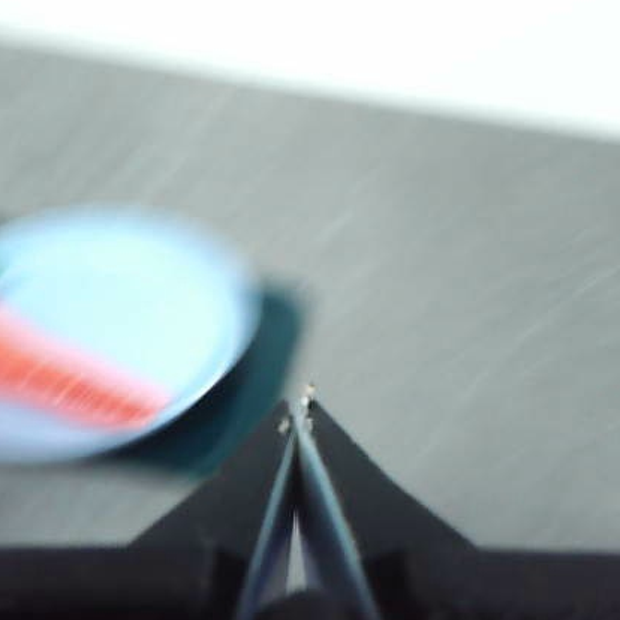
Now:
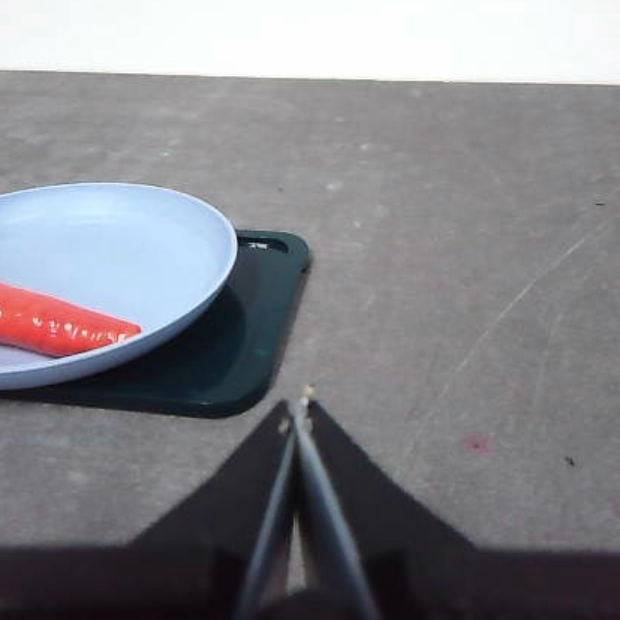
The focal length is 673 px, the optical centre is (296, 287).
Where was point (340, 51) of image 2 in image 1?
[346, 61]
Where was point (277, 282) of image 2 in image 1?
[279, 346]
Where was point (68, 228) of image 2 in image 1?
[86, 268]
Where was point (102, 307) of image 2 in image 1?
[121, 365]
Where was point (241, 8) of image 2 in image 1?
[253, 8]
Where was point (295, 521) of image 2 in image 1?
on the gripper
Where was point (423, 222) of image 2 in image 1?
[412, 282]
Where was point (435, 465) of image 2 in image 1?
hidden
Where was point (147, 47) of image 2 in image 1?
[155, 34]
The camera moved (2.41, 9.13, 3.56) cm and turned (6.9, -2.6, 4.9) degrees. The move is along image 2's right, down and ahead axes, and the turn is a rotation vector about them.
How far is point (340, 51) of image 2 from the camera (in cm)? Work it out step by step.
Match in image 1: (346, 61)
Lens distortion: small
With the camera's turn undone = (346, 61) rotated by (-6.9, 2.6, -4.9) degrees = (359, 143)
Parallax in y = 143 - 51 = 92 px
Pixels from centre = 143 - 287 = -144 px
Depth = (focal length * move down - pixels from centre * move ahead) / parallax = (673 * 9.13 - (-144) * 3.56) / 92 = (6144.49 - (-512.64)) / 92 = 6657.13 / 92 = 72.4 cm
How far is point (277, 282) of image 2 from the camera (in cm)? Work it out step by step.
Match in image 1: (279, 346)
Lens distortion: small
With the camera's turn undone = (279, 346) rotated by (-6.9, 2.6, -4.9) degrees = (318, 429)
Parallax in y = 429 - 282 = 147 px
Pixels from centre = 429 - 287 = 142 px
Depth = (focal length * move down - pixels from centre * move ahead) / parallax = (673 * 9.13 - 142 * 3.56) / 147 = (6144.49 - 505.52) / 147 = 5638.97 / 147 = 38.4 cm
